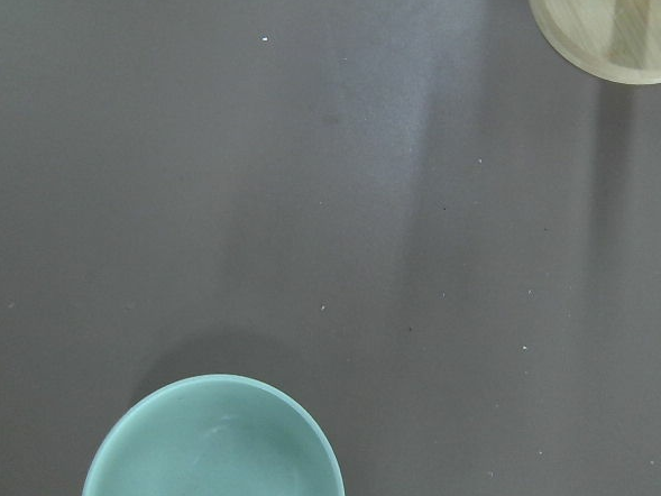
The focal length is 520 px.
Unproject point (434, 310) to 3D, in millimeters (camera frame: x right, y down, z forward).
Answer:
(69, 41, 342)

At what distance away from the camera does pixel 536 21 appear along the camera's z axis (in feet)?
1.27

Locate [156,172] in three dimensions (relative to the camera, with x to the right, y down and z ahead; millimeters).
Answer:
(-121, -53, 364)

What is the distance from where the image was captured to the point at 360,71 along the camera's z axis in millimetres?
380

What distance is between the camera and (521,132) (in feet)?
1.21

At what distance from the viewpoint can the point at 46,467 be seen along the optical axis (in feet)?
1.06

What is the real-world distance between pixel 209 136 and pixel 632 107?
1.004 feet

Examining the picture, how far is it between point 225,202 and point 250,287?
62 mm

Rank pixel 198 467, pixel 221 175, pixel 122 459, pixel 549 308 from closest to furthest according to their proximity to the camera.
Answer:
pixel 122 459 → pixel 198 467 → pixel 549 308 → pixel 221 175

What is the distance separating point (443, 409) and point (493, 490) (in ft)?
0.18

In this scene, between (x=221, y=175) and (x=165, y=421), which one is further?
(x=221, y=175)

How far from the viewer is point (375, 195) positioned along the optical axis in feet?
1.18

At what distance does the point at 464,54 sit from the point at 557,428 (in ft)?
0.88

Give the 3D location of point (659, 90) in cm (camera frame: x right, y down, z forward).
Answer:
(24.1, -11.6, 37.5)

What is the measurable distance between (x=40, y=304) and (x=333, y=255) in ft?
0.64

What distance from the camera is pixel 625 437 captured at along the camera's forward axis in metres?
0.32

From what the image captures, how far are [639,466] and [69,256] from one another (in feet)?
1.28

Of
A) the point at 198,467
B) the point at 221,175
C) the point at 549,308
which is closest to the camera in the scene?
the point at 198,467

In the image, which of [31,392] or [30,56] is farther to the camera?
[30,56]

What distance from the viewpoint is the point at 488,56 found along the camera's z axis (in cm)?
38.1

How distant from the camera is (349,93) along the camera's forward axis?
0.38 metres

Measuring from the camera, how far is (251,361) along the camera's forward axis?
0.34 meters

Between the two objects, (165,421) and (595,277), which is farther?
(595,277)
